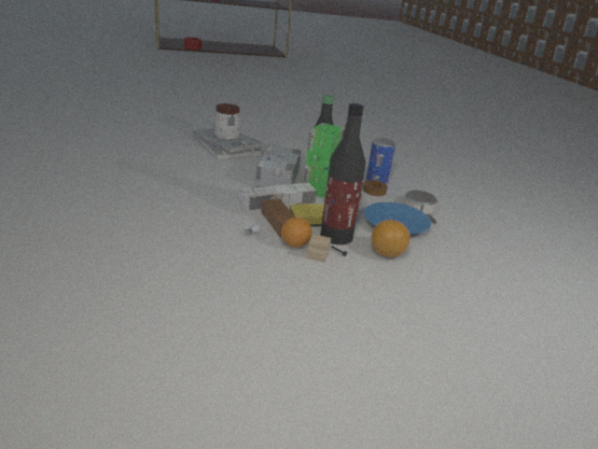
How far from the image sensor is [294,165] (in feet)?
4.304

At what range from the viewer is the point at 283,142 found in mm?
1652

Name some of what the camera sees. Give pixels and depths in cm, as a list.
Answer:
- box (278,166): 129.5 cm
- book (228,144): 150.1 cm

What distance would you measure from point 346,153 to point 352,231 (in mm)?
182

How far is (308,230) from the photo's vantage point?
3.441ft

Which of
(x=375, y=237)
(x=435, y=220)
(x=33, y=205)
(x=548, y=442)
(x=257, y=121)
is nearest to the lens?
(x=548, y=442)

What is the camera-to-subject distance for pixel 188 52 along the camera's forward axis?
277.2 centimetres

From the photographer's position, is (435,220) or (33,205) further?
(435,220)

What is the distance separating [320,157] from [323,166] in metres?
0.025

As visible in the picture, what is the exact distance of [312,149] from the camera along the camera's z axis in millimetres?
1262

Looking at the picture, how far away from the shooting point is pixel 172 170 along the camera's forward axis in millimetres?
1365

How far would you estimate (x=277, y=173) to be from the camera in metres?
1.287

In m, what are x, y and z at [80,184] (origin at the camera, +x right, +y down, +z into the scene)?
(-0.525, -0.098, 1.238)

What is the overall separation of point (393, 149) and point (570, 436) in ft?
2.809

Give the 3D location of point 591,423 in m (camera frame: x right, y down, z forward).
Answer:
(0.428, 0.291, 0.715)

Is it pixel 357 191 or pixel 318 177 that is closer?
pixel 357 191

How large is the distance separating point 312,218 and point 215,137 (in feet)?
1.782

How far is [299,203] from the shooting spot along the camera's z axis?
4.016 ft
